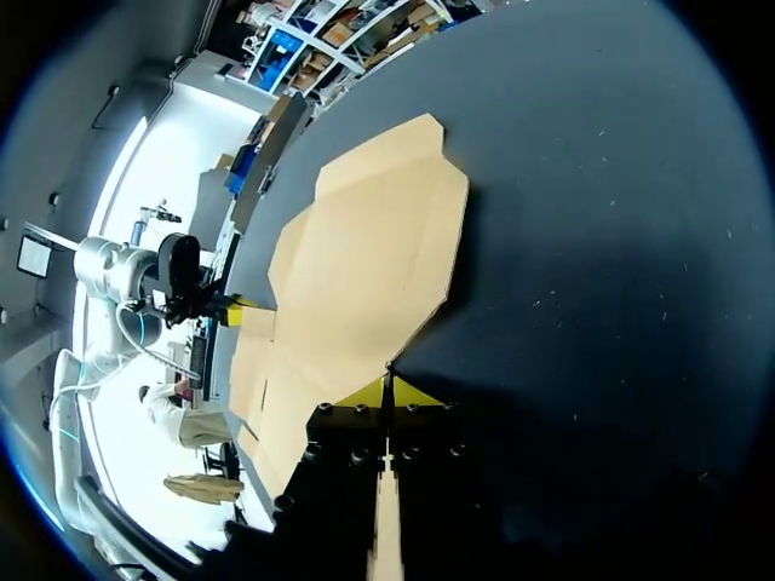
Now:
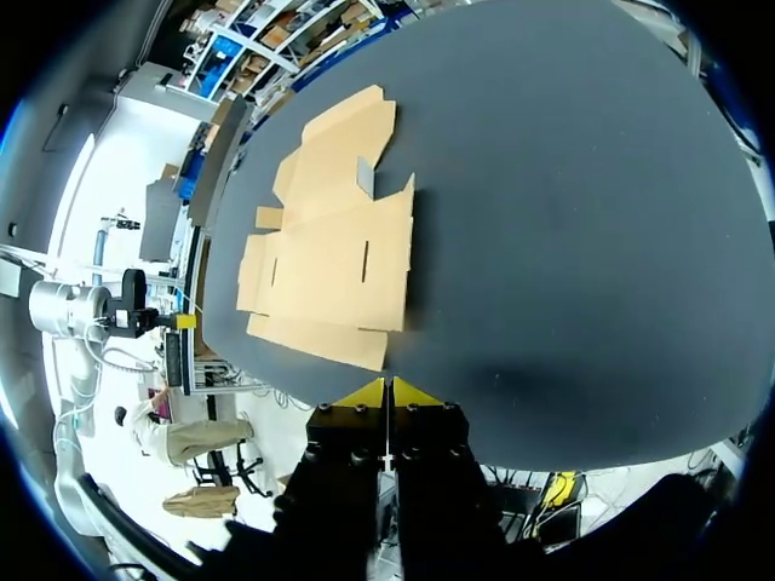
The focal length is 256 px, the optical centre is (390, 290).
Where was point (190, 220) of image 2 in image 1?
[232, 224]
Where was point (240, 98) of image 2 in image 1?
[299, 96]
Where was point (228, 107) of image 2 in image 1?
[285, 104]
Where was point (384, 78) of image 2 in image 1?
[449, 101]
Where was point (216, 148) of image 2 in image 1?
[269, 146]
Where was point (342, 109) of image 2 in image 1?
[370, 155]
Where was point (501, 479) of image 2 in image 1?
hidden
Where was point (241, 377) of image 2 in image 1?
hidden
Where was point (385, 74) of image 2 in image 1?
[451, 93]
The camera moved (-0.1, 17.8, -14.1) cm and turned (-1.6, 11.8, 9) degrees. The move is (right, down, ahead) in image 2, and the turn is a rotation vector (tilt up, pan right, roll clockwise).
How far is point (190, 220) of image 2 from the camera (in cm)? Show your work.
Same point in image 1: (232, 224)
Lens distortion: too large to triangulate
Depth: about 129.3 cm
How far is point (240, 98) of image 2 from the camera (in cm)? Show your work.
Same point in image 1: (299, 96)
Lens distortion: too large to triangulate
Depth: about 155.4 cm
